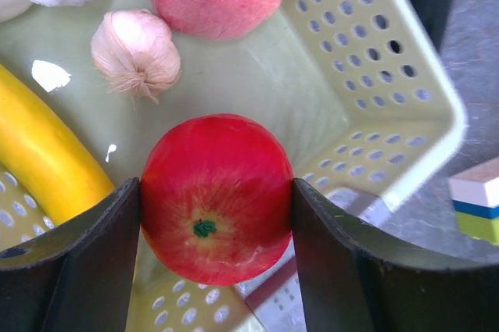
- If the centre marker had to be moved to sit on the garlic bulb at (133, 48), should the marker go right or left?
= left
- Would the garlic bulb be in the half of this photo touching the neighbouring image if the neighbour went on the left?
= yes
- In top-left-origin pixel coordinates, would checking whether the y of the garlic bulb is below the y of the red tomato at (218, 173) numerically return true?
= yes
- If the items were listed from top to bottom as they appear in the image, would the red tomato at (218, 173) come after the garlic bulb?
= yes
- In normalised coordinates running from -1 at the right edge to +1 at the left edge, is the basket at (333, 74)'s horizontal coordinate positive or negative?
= negative
